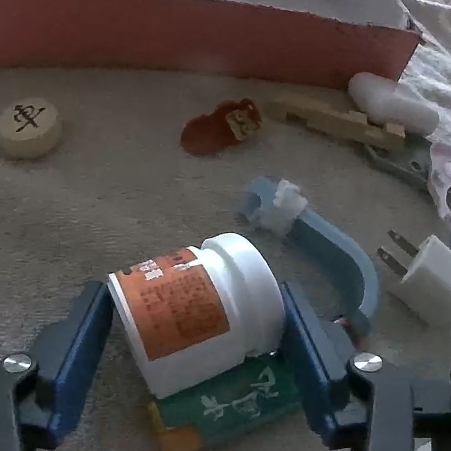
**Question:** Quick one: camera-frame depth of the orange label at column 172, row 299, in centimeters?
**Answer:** ~9.5 centimeters

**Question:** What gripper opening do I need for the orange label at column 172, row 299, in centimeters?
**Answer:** ~2.3 centimeters

